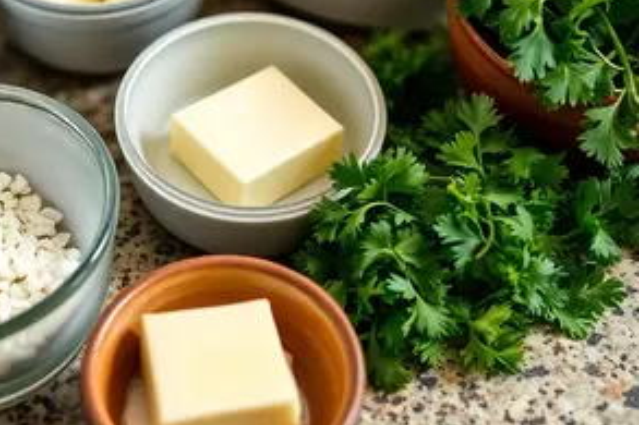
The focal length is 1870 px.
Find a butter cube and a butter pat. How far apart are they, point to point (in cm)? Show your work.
Butter cube: at (219, 384), depth ≈ 57.7 cm
Butter pat: at (256, 140), depth ≈ 65.1 cm
Offset in the image plane ≈ 7.1 cm
Depth offset = 65.1 - 57.7 = 7.4 cm
Total distance = sqrt(offset in the image plane^2 + depth offset^2) = sqrt(7.1^2 + 7.4^2) = 10.3 cm
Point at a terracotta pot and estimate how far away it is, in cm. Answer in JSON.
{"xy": [310, 365], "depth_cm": 59.8}
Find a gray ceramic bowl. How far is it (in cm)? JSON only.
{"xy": [212, 73], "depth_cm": 70.1}
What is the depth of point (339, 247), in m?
0.628
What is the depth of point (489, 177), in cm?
63.3
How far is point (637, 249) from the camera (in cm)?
65.5
